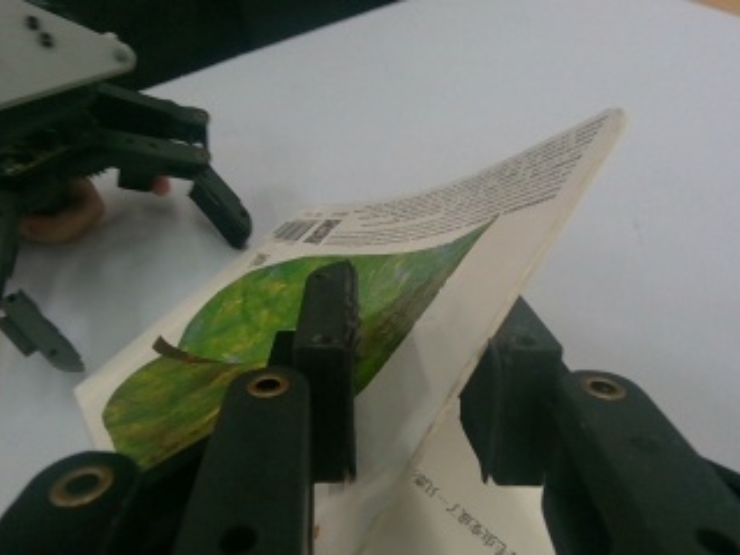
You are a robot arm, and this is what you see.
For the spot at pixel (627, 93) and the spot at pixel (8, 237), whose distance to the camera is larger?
the spot at pixel (627, 93)
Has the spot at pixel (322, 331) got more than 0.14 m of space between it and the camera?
no
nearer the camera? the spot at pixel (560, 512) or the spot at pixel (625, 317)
the spot at pixel (560, 512)
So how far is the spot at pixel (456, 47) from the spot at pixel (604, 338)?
0.280 m
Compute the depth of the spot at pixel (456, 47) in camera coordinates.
0.389 m
